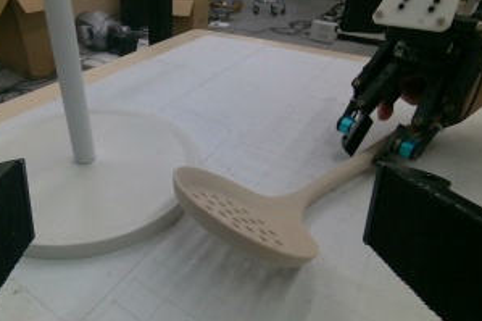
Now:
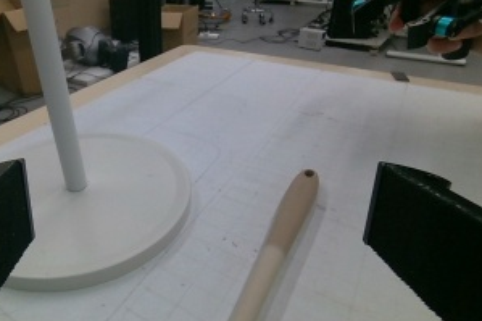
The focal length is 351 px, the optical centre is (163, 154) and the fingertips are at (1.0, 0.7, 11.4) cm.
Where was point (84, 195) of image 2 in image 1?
[92, 168]
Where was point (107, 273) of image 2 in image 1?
[113, 243]
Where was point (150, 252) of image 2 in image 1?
[158, 225]
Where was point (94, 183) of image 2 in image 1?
[102, 156]
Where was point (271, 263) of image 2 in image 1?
[278, 242]
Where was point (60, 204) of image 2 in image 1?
[68, 175]
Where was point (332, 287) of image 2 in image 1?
[341, 267]
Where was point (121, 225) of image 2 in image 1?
[129, 197]
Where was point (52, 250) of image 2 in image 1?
[58, 219]
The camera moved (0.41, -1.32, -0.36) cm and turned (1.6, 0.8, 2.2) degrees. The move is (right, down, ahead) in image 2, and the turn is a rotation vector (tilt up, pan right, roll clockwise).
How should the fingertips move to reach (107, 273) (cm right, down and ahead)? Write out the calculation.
In image 1: (113, 243)
Lens distortion: small
Without the rotation = (113, 243) rotated by (-1.6, -0.8, -2.2) degrees = (111, 256)
Shift in y = 256 - 273 = -17 px
Pixels from centre = 256 - 154 = 102 px
Depth = (focal length * move down - pixels from centre * move ahead) / shift = (351 * (-1.32) - 102 * (-0.36)) / (-17) = (-463.32 - (-36.72)) / (-17) = -426.6 / (-17) = 25.1 cm
Right of the camera = (x - centre x) * depth / focal length = (107 - 163) * 25.1 / 351 = -4.0 cm
Down from the camera = (y - centre y) * depth / focal length = (273 - 154) * 25.1 / 351 = 8.5 cm
From the fingertips = (right, down, depth) - fingertips = (-4.0, 8.5, 25.1) - (1.0, 0.7, 11.4) = (-5.0, 7.8, 13.7) cm
Between the fingers? no
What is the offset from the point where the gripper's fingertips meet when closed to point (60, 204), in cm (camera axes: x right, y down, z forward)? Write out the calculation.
In image 1: (68, 175)
Lens distortion: small
Without the rotation = (68, 175) rotated by (-1.6, -0.8, -2.2) degrees = (64, 189)
Shift in y = 189 - 204 = -15 px
Pixels from centre = 189 - 154 = 35 px
Depth = (focal length * move down - pixels from centre * move ahead) / shift = (351 * (-1.32) - 35 * (-0.36)) / (-15) = (-463.32 - (-12.6)) / (-15) = -450.72 / (-15) = 30.0 cm
Right of the camera = (x - centre x) * depth / focal length = (60 - 163) * 30.0 / 351 = -8.8 cm
Down from the camera = (y - centre y) * depth / focal length = (204 - 154) * 30.0 / 351 = 4.3 cm
From the fingertips = (right, down, depth) - fingertips = (-8.8, 4.3, 30.0) - (1.0, 0.7, 11.4) = (-9.8, 3.6, 18.6) cm
Between the fingers? no
